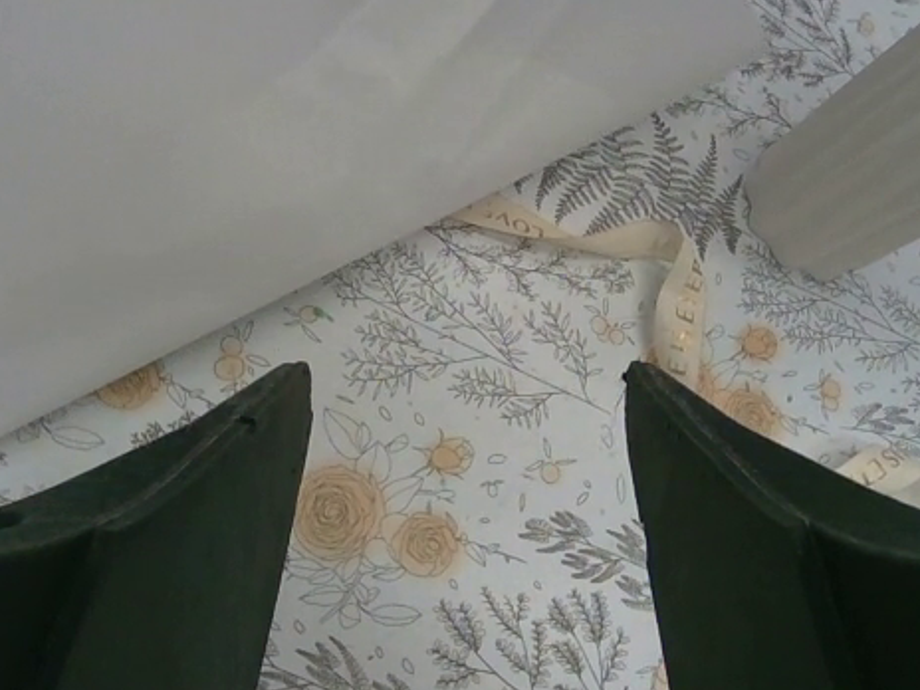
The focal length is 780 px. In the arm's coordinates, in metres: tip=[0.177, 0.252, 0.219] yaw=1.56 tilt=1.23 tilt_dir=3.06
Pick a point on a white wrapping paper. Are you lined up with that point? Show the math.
White wrapping paper: at (205, 50)
Where the gripper would land if lowered vertically: (379, 487)
Gap right in the picture ≈ -0.075 m
Gap up in the picture ≈ 0.136 m
Picture right, in the arm's axes = (cos(yaw), sin(yaw)) = (cos(1.56), sin(1.56)) = (0.011, 1.000)
Picture up, in the arm's axes = (-sin(yaw), cos(yaw)) = (-1.000, 0.011)
Move = gap right * picture right + gap up * picture up = -0.075 * (0.011, 1.000) + 0.136 * (-1.000, 0.011) = (-0.137, -0.074) m
Target = tip + move = (0.177, 0.252) + (-0.137, -0.074) = (0.040, 0.178) m
Distance to move = sqrt((-0.137)^2 + (-0.074)^2) = 0.156 m
Lined up (within 0.02 m)? 0.156 >= 0.02, so no
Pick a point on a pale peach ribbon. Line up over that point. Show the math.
Pale peach ribbon: at (901, 476)
Where the gripper would land if lowered vertically: (379, 487)
Gap right in the picture ≈ 0.245 m
Gap up in the picture ≈ 0.008 m
Picture right, in the arm's axes = (cos(yaw), sin(yaw)) = (cos(1.56), sin(1.56)) = (0.011, 1.000)
Picture up, in the arm's axes = (-sin(yaw), cos(yaw)) = (-1.000, 0.011)
Move = gap right * picture right + gap up * picture up = 0.245 * (0.011, 1.000) + 0.008 * (-1.000, 0.011) = (-0.005, 0.245) m
Target = tip + move = (0.177, 0.252) + (-0.005, 0.245) = (0.172, 0.497) m
Distance to move = sqrt((-0.005)^2 + 0.245^2) = 0.245 m
Lined up already (within 0.02 m)? 0.245 >= 0.02, so no
